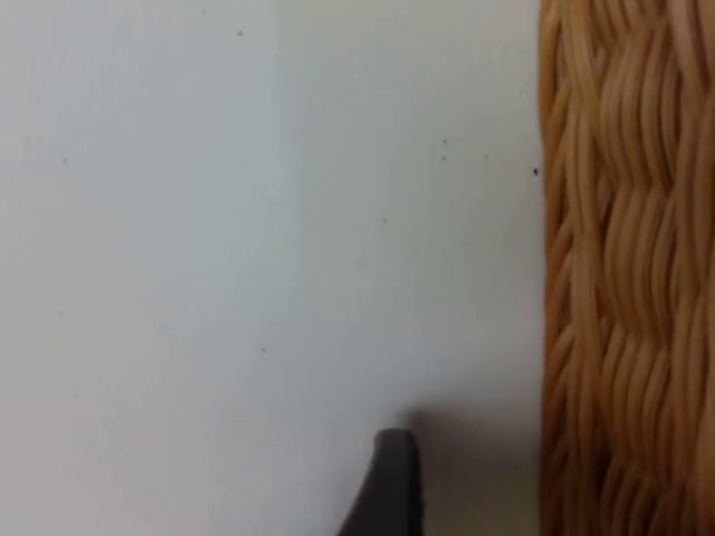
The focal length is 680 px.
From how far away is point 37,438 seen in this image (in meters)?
0.116

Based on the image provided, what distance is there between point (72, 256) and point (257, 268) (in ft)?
0.100

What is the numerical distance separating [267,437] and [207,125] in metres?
0.057

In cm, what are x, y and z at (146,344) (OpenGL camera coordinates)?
(-3.8, -1.1, -12.2)

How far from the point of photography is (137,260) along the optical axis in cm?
11.9

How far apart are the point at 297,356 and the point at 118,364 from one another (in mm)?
31

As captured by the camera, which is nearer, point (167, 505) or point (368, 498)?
point (368, 498)

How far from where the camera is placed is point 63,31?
10.9 centimetres

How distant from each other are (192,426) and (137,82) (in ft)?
0.200

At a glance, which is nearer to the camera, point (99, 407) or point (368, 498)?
point (368, 498)

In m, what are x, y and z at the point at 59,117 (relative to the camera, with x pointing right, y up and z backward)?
(-0.048, 0.026, -0.110)

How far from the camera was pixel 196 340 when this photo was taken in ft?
0.408

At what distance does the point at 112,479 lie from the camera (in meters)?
0.123

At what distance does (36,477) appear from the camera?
117mm

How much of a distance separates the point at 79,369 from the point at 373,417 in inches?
2.08

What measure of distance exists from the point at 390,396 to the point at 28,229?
69 millimetres

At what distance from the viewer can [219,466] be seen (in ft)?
0.417

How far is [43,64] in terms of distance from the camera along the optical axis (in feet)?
0.354

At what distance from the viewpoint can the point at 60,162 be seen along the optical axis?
4.38 inches

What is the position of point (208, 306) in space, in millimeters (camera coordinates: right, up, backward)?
(-28, -5, -123)

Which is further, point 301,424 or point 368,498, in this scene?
point 301,424
